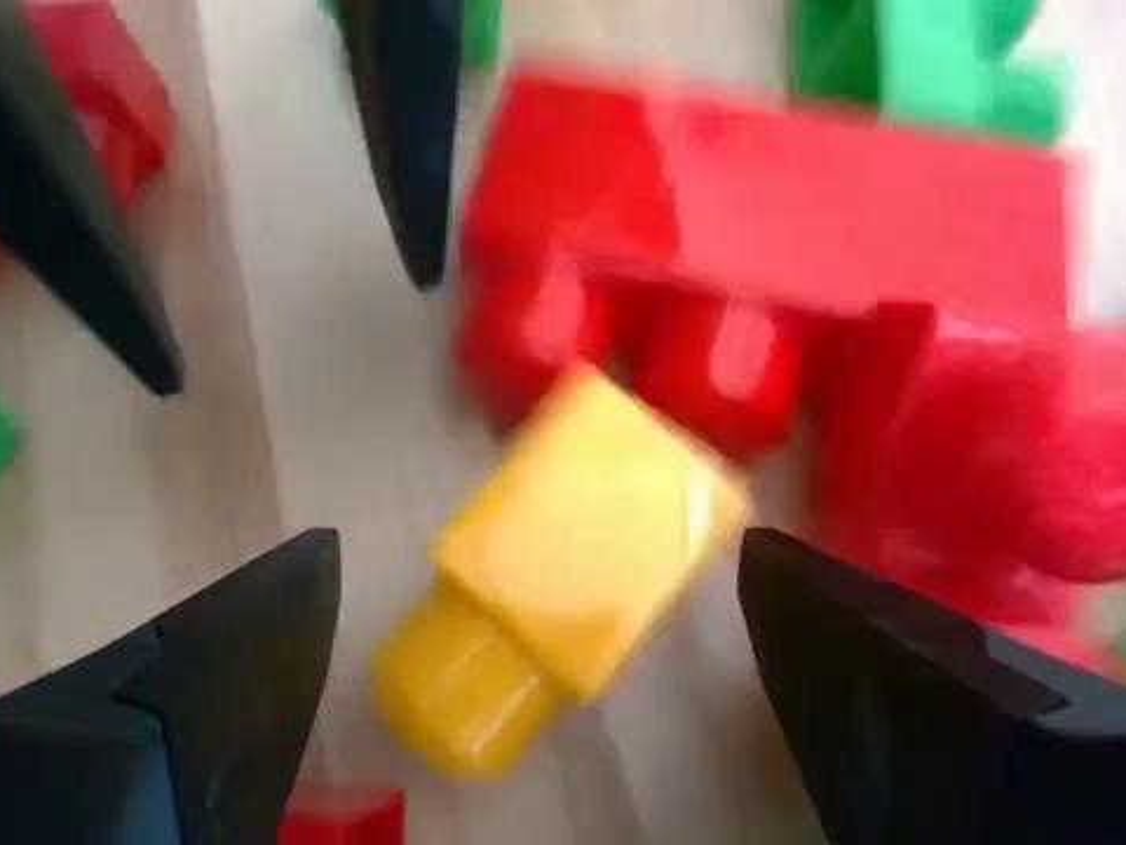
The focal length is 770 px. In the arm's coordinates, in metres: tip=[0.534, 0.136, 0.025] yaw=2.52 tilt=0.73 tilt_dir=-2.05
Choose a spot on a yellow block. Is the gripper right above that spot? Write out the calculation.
Yellow block: pixel (571, 552)
Spot straight below the gripper: (543, 557)
Error right in the picture ≈ 0.004 m
Error up in the picture ≈ 0.000 m
Picture right, in the arm's axes = (cos(yaw), sin(yaw)) = (cos(2.52), sin(2.52)) = (-0.813, 0.582)
Picture up, in the arm's axes = (-sin(yaw), cos(yaw)) = (-0.582, -0.813)
Move = error right × picture right + error up × picture up = 0.004 × (-0.813, 0.582) + 0.000 × (-0.582, -0.813) = (-0.003, 0.002) m
Goal = tip + move = (0.534, 0.136) + (-0.003, 0.002) = (0.531, 0.138) m
Distance to move = √((-0.003)² + 0.002²) = 0.004 m
Lined up (within 0.02 m)? 0.004 < 0.02, so yes
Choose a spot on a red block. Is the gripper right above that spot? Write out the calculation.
Red block: pixel (336, 813)
Spot straight below the gripper: (543, 557)
Error right in the picture ≈ -0.035 m
Error up in the picture ≈ -0.036 m
Picture right, in the arm's axes = (cos(yaw), sin(yaw)) = (cos(2.52), sin(2.52)) = (-0.813, 0.582)
Picture up, in the arm's axes = (-sin(yaw), cos(yaw)) = (-0.582, -0.813)
Move = error right × picture right + error up × picture up = -0.035 × (-0.813, 0.582) + (-0.036) × (-0.582, -0.813) = (0.049, 0.009) m
Goal = tip + move = (0.534, 0.136) + (0.049, 0.009) = (0.583, 0.145) m
Distance to move = √(0.049² + 0.009²) = 0.050 m
Lined up (within 0.02 m)? 0.050 ≥ 0.02, so no
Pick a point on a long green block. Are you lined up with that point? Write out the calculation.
Long green block: pixel (904, 57)
Spot straight below the gripper: (543, 557)
Error right in the picture ≈ 0.065 m
Error up in the picture ≈ 0.085 m
Picture right, in the arm's axes = (cos(yaw), sin(yaw)) = (cos(2.52), sin(2.52)) = (-0.813, 0.582)
Picture up, in the arm's axes = (-sin(yaw), cos(yaw)) = (-0.582, -0.813)
Move = error right × picture right + error up × picture up = 0.065 × (-0.813, 0.582) + 0.085 × (-0.582, -0.813) = (-0.102, -0.031) m
Goal = tip + move = (0.534, 0.136) + (-0.102, -0.031) = (0.432, 0.105) m
Distance to move = √((-0.102)² + (-0.031)²) = 0.107 m
Lined up (within 0.02 m)? 0.107 ≥ 0.02, so no
